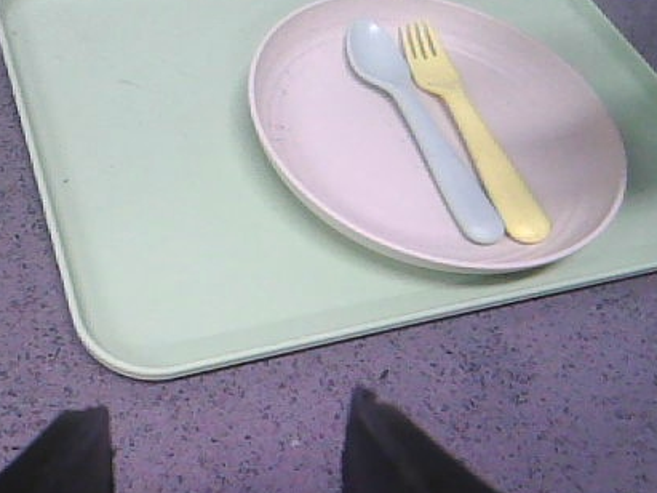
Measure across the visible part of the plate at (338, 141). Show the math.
True size: about 19.7 cm
Edges: (252, 61), (617, 207)
Size in the image = sqrt((617 - 252)^2 + (207 - 61)^2) = 393 px
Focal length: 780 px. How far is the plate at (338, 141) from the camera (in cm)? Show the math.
Distance from the camera = focal length * true size / size in the image = 780 * 19.7 / 393 = 39.1 cm
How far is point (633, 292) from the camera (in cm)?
39.5
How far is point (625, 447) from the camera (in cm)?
34.2
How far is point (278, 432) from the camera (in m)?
0.322
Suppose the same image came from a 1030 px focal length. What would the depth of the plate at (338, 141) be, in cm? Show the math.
Distance from the camera = focal length * true size / size in the image = 1030 * 19.7 / 393 = 51.6 cm
